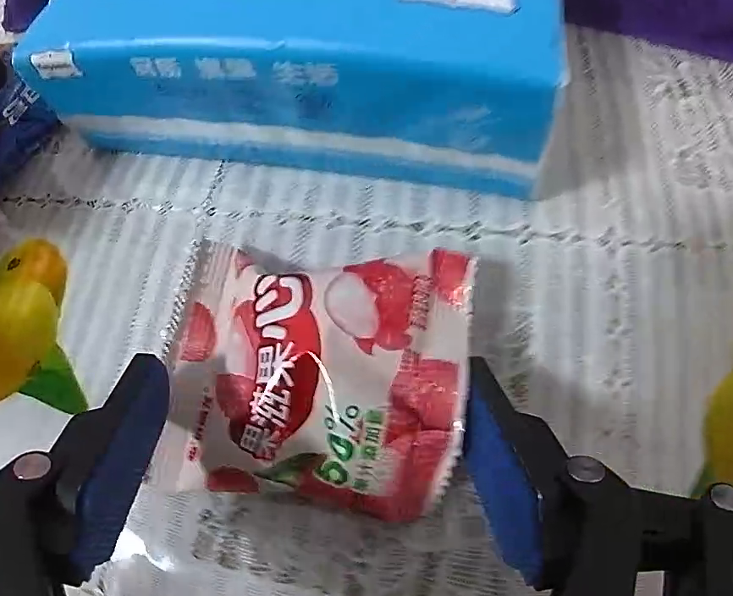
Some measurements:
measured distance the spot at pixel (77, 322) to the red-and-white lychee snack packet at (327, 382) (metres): 0.09
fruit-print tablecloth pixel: (636, 297)
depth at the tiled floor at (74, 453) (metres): No tiled floor in this image.
